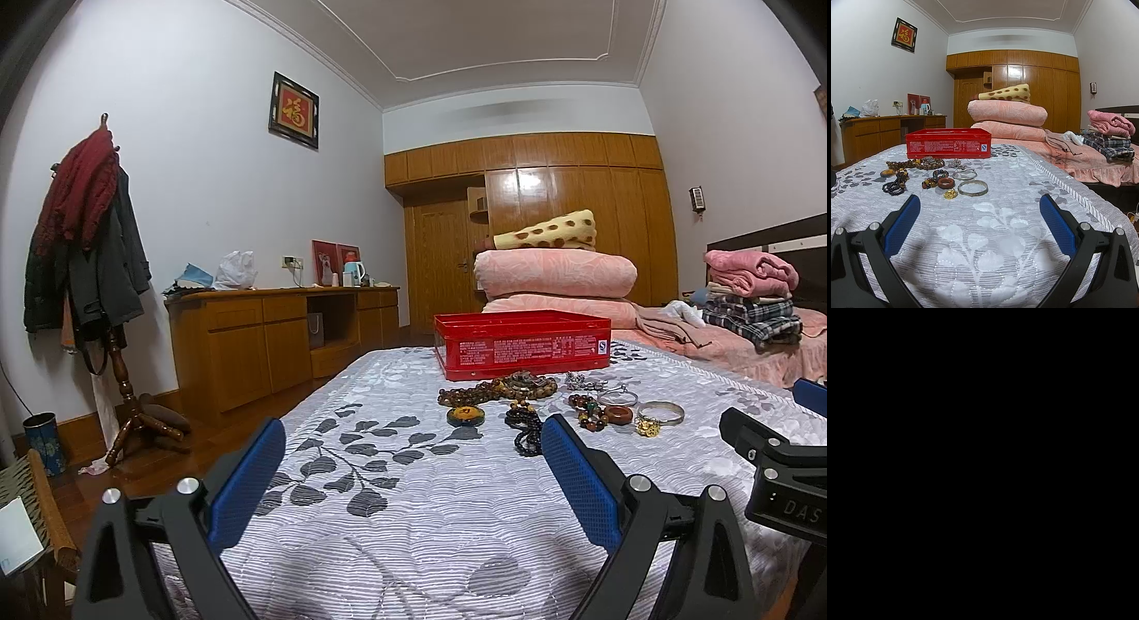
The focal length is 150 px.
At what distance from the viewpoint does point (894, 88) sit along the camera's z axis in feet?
6.53

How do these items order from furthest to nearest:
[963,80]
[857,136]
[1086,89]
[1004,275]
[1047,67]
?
[963,80] > [1047,67] > [1086,89] > [857,136] > [1004,275]

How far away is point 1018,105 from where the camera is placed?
3.539 feet

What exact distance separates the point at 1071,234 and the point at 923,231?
12.8cm

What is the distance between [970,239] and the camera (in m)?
0.12

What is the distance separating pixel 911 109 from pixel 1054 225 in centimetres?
298.9

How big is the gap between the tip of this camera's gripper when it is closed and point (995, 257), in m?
0.06

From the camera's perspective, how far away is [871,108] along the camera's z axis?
1.32 meters

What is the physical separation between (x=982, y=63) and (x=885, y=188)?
3.88 meters

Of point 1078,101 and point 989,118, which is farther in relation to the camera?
point 1078,101

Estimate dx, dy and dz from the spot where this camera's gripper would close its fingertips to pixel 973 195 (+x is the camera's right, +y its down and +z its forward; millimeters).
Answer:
(-13, 22, 78)

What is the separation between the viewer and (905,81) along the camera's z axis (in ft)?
7.25

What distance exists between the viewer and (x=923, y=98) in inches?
111.45

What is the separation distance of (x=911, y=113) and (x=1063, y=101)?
3.42 m

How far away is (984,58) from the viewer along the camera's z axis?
3.21 meters

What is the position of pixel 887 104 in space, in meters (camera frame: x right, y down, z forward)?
(-1.595, -0.823, 1.911)

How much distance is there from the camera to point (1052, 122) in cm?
321.0

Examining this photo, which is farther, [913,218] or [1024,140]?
[1024,140]

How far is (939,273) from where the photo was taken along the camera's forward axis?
0.256 ft

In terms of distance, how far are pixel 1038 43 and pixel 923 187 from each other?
422.1 centimetres

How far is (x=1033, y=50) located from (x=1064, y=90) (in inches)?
52.08

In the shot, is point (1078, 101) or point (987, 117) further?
point (1078, 101)

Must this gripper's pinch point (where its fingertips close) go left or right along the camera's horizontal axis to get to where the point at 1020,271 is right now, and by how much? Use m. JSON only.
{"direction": "right", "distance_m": 0.032}

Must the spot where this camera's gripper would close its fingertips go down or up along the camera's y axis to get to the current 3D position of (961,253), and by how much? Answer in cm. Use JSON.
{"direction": "down", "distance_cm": 4.5}

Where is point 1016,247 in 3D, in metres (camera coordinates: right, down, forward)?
(0.029, 0.083, 0.108)

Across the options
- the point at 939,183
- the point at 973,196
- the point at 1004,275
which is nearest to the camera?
the point at 1004,275

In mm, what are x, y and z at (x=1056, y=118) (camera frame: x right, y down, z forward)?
(1737, -870, 3163)
